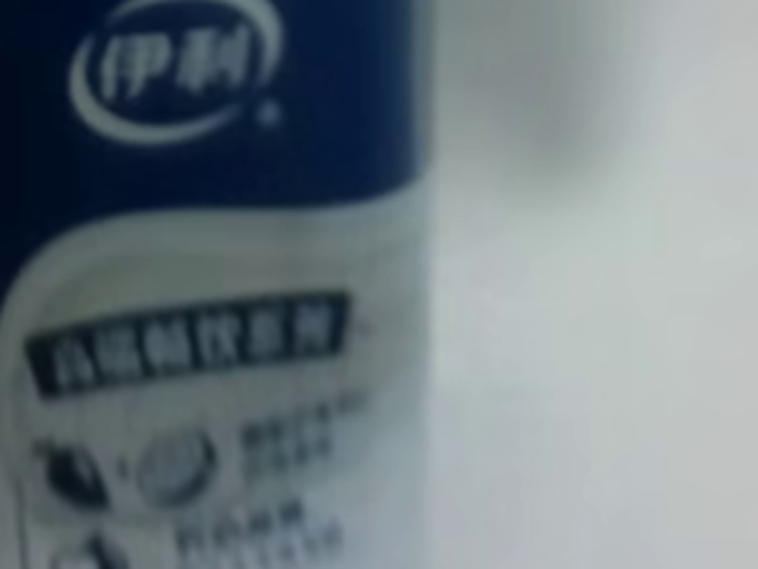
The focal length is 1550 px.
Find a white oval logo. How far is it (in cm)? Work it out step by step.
Position in the image: (183, 59)
Endpoints: (71, 98), (282, 28)
Size in the image = √((282 − 71)² + (98 − 28)²) = 222 px
Physical size ≈ 1.5 cm
Depth = focal length × physical size / size in the image = 1550 × 1.5 / 222 = 10.5 cm
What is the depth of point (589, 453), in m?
0.173
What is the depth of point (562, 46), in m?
0.157
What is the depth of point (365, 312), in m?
0.117
